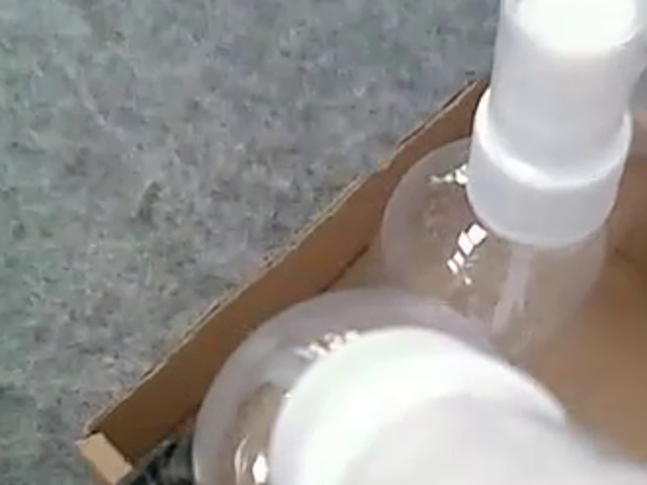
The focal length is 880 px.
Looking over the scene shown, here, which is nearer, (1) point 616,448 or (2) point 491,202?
(2) point 491,202

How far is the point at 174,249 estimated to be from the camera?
25.4 centimetres

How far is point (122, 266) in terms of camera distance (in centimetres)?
25.0

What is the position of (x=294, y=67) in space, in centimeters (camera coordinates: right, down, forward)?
(-0.9, -5.6, 29.1)

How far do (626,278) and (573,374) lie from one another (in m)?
0.038

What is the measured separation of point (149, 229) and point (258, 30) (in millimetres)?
81

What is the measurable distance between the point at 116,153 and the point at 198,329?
0.093 m

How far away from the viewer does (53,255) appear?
0.816 feet

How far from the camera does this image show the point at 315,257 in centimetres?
22.2

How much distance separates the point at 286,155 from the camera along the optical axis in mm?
274

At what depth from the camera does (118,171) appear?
0.865 ft

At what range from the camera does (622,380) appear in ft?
0.826

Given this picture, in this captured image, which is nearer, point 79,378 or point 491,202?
point 491,202

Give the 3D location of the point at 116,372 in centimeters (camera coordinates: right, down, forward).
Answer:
(-5.4, 3.4, 23.5)

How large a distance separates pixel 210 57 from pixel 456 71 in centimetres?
8.1

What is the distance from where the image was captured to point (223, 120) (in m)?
0.278

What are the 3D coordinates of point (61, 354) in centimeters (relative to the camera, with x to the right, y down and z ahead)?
(-6.8, 3.0, 23.6)

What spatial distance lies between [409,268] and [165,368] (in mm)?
58

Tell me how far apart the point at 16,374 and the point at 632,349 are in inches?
6.79

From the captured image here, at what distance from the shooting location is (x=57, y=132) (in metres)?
0.267

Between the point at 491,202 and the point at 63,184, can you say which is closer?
the point at 491,202
